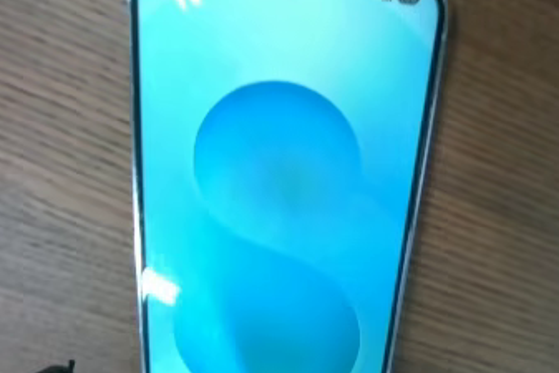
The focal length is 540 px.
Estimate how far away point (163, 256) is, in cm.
14.1
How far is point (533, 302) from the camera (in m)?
0.154
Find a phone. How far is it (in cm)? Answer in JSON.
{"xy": [287, 47], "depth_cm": 12.1}
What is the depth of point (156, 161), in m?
0.132
